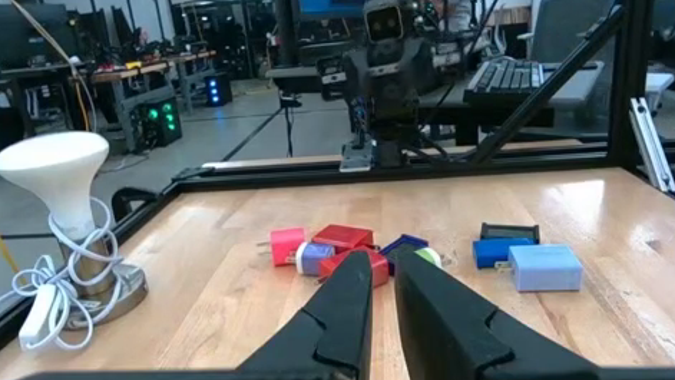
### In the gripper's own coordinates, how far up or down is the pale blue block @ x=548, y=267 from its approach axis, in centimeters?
down 15.6 centimetres

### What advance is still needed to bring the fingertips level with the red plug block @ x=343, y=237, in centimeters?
~35.1 centimetres

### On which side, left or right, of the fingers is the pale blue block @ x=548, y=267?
right

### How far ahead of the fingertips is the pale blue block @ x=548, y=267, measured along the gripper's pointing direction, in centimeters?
~27.0 centimetres

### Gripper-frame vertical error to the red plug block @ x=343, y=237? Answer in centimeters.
down 16.6 centimetres

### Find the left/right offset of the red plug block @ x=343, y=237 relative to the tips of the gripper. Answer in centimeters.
left 0.4 centimetres

